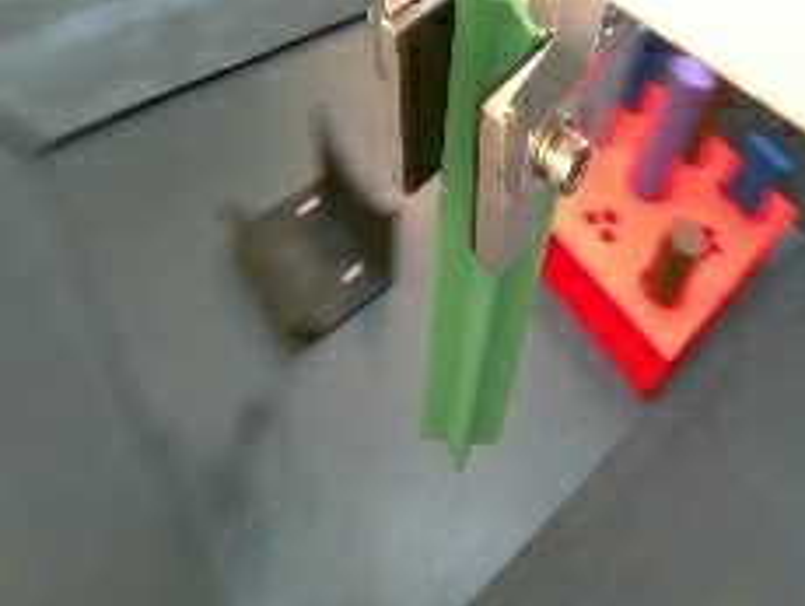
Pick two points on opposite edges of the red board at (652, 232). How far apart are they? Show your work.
Physical span ≈ 23.3 cm
Edge pixels: (582, 317), (725, 144)
Span in the image = √((725 - 582)² + (317 - 144)²) = 224 px
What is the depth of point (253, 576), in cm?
37.9
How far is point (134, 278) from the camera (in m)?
0.478
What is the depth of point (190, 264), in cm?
49.3
